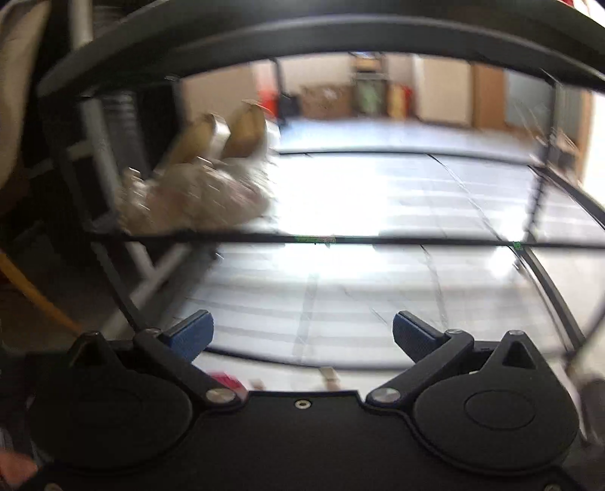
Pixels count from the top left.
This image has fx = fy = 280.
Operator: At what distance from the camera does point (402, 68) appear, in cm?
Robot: approximately 225.3 cm
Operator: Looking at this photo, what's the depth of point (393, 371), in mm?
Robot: approximately 336 mm
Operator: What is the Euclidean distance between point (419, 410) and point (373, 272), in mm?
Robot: approximately 540 mm
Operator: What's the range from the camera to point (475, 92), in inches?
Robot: approximately 70.5 in
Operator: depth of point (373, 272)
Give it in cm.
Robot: approximately 57.4 cm
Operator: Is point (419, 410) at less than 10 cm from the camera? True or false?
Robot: true
